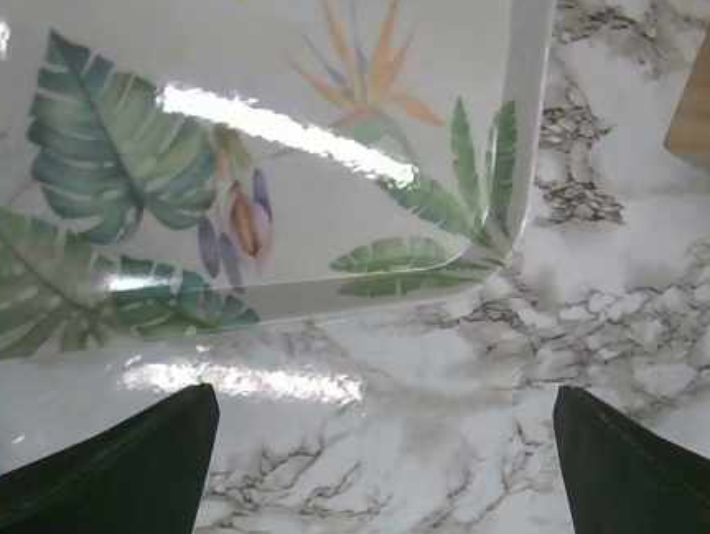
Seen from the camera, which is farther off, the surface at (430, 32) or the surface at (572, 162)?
The surface at (572, 162).

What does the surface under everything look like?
White marble with grey-brown veins

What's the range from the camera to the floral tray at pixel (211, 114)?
Approx. 232 millimeters.

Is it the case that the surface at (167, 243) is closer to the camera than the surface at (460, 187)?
Yes.

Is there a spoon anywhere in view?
No

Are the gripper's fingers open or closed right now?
Open

